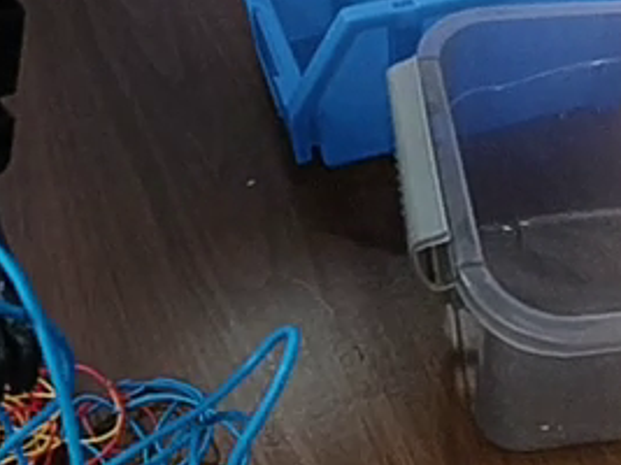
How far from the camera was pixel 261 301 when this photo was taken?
414 mm

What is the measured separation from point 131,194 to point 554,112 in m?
0.251

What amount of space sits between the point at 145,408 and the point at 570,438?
0.662 ft

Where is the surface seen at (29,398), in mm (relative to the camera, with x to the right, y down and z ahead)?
(-132, 81, 355)

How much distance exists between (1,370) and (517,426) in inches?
10.16

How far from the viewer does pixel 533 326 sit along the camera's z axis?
0.240 meters

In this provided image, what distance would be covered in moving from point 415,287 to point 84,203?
0.674 ft

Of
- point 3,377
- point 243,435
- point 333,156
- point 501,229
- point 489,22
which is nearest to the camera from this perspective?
point 3,377

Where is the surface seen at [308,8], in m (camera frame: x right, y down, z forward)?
(0.001, -0.153, 0.527)

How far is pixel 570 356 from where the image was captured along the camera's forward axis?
24.0cm

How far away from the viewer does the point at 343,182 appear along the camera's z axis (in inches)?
18.15

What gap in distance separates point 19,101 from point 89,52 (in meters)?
0.067

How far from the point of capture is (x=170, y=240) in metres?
0.444

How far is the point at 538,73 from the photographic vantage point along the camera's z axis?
357mm

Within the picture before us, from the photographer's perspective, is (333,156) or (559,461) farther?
(333,156)

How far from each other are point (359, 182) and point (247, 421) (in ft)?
0.527

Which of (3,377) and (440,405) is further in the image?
(440,405)

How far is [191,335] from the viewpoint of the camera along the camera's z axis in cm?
40.2

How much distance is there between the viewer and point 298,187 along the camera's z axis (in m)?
0.462

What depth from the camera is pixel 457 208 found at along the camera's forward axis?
27.0 centimetres

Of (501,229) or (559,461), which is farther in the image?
(501,229)

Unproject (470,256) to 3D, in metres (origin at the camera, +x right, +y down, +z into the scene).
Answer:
(0.053, 0.008, 0.257)

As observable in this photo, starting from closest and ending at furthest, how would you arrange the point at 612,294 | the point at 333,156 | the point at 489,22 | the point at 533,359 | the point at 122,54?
the point at 533,359, the point at 489,22, the point at 612,294, the point at 333,156, the point at 122,54
